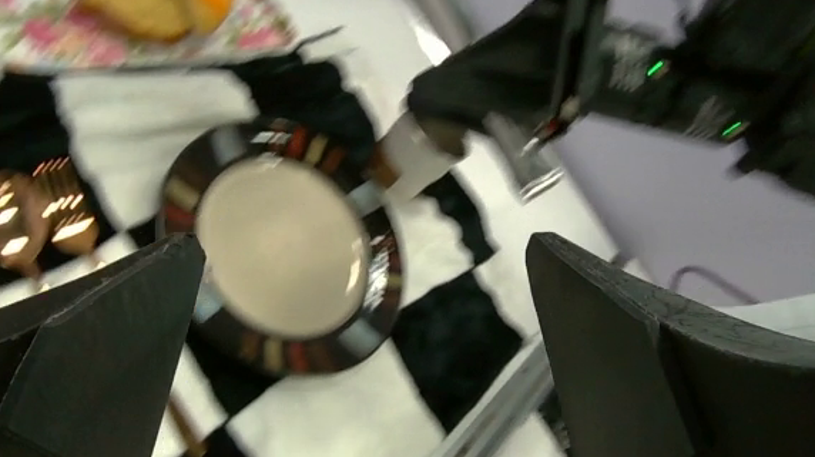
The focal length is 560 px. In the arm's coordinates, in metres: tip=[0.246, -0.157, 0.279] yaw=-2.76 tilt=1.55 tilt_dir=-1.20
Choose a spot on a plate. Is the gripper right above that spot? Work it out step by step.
Plate: pixel (301, 282)
Going straight down, the gripper lands at: (111, 439)
Gap right in the image ≈ 0.110 m
Gap up in the image ≈ 0.134 m
Image right, in the arm's axes = (cos(yaw), sin(yaw)) = (cos(-2.76), sin(-2.76)) = (-0.928, -0.372)
Image up, in the arm's axes = (-sin(yaw), cos(yaw)) = (0.372, -0.928)
Move = gap right · image right + gap up · image up = 0.110 · (-0.928, -0.372) + 0.134 · (0.372, -0.928) = (-0.052, -0.165) m
New position = tip + move = (0.246, -0.157) + (-0.052, -0.165) = (0.194, -0.322) m
Distance to move = √((-0.052)² + (-0.165)²) = 0.173 m
Lined up (within 0.02 m)? 0.173 ≥ 0.02, so no
